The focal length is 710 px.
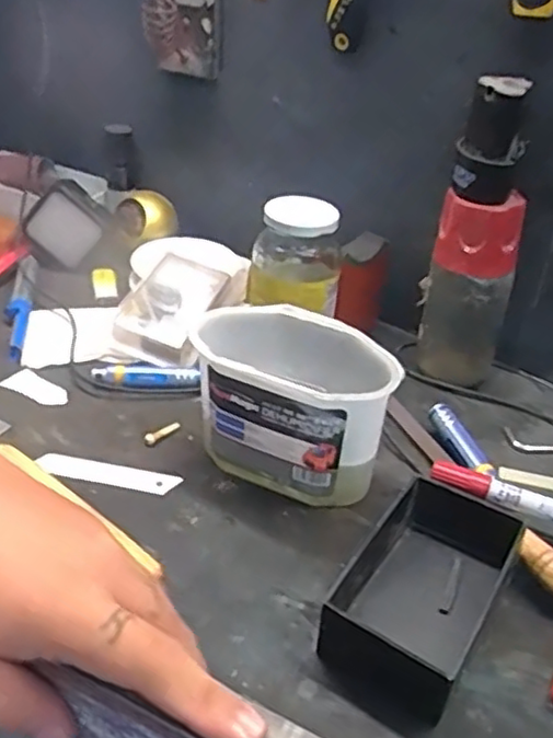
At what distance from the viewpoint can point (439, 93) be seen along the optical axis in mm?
587

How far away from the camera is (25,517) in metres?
0.301

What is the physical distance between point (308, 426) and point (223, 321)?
105 millimetres

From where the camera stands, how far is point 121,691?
281 mm

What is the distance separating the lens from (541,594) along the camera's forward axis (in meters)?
0.434

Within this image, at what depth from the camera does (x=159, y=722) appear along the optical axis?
277mm

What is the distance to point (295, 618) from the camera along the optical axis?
415 mm

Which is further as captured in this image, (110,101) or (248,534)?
(110,101)

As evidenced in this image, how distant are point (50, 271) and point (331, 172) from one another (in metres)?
0.303

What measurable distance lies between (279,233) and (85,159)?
0.363m

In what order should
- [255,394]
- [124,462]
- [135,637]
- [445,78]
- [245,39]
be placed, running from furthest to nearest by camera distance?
[245,39], [445,78], [124,462], [255,394], [135,637]

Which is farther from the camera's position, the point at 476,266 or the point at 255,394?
the point at 476,266

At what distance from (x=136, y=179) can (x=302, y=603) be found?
0.531 m

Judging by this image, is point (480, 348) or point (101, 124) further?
point (101, 124)

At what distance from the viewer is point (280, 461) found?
47.7cm

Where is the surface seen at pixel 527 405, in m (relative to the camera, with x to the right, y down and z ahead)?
(0.218, 0.032, 0.611)

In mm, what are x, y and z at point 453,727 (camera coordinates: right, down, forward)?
(91, 183, 362)

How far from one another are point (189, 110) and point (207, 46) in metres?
0.065

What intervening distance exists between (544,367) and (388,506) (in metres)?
0.236

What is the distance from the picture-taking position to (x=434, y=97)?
0.594m

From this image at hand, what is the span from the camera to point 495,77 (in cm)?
51.3

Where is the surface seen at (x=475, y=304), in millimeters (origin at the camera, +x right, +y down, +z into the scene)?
(162, -52, 574)

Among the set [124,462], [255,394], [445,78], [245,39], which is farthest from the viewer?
[245,39]
